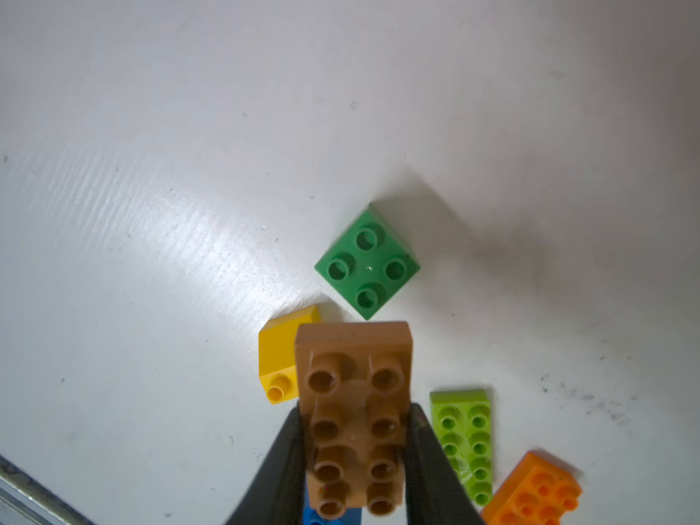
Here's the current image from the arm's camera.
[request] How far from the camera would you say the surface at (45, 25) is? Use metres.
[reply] 0.143 metres
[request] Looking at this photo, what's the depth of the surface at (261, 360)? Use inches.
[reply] 5.9 inches
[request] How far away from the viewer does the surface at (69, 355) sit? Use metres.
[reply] 0.184 metres
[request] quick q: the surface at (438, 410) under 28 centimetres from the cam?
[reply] Yes
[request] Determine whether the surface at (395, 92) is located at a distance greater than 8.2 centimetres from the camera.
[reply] Yes
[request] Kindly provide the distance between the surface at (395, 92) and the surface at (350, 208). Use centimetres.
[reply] 5.7 centimetres
